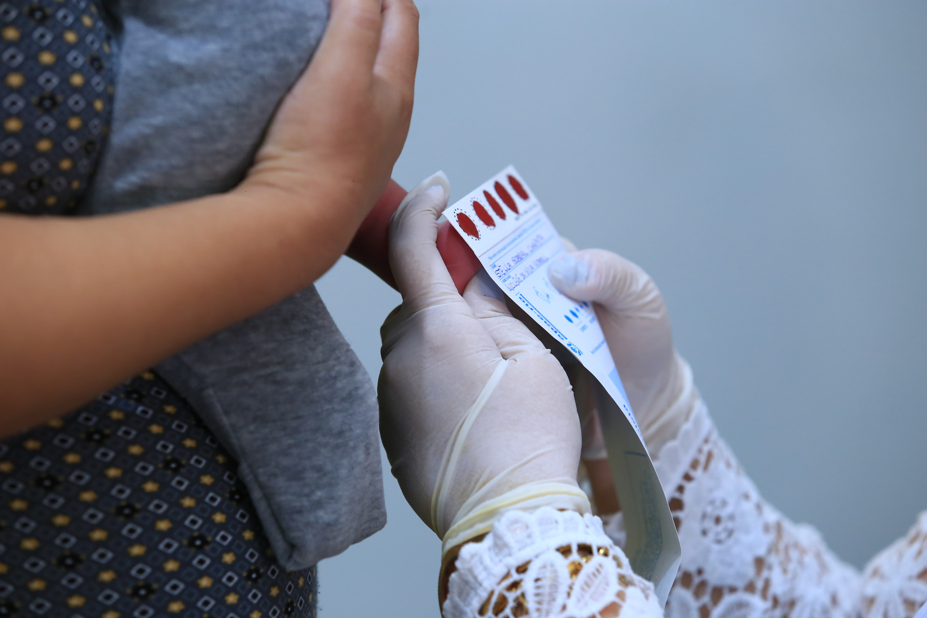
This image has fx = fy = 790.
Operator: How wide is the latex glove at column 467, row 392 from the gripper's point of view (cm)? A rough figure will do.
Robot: approximately 8 cm
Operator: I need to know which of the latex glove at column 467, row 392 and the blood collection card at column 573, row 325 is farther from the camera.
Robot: the blood collection card
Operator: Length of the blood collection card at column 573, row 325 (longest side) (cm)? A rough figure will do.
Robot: approximately 21 cm
